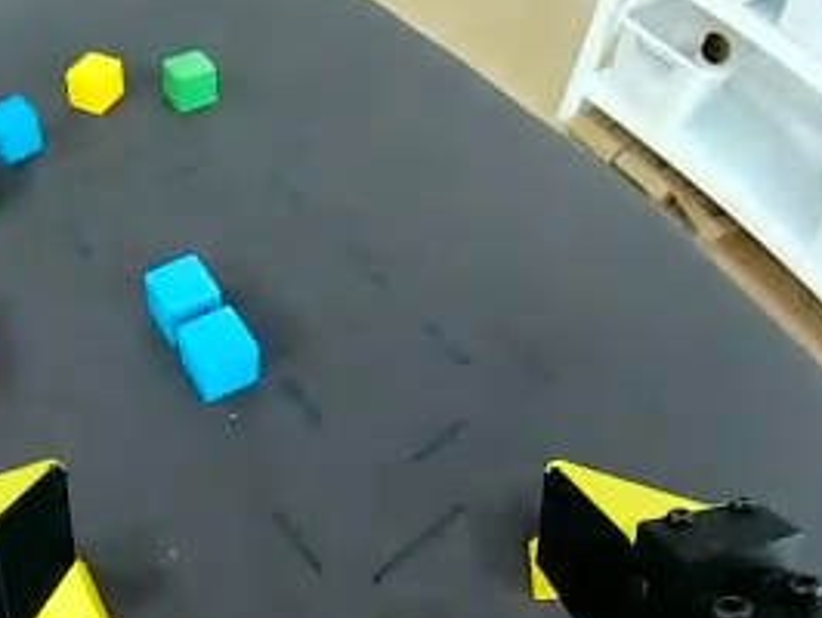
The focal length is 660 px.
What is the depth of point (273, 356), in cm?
33.5
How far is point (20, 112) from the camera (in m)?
0.40
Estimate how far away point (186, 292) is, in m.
0.32
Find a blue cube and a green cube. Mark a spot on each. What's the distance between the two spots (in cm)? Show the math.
Blue cube: at (217, 344), depth ≈ 30.1 cm
Green cube: at (190, 72), depth ≈ 44.3 cm
Offset across the image ≈ 17.4 cm
Depth offset = 44.3 − 30.1 = 14.2 cm
Straight-line distance = √(offset across the image² + depth offset²) = √(17.4² + 14.2²) = 22.5 cm
